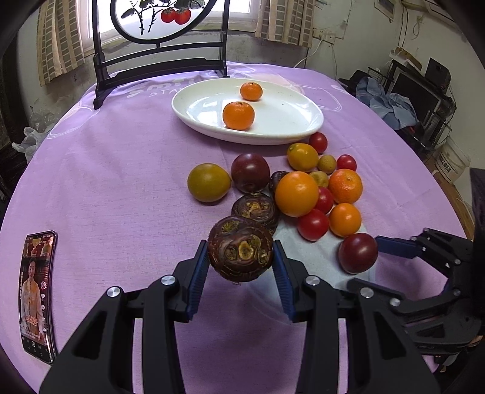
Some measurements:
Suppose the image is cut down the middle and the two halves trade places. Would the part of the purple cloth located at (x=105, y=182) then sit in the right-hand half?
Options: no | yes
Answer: yes
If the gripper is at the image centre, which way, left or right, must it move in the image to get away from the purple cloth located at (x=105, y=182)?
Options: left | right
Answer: right
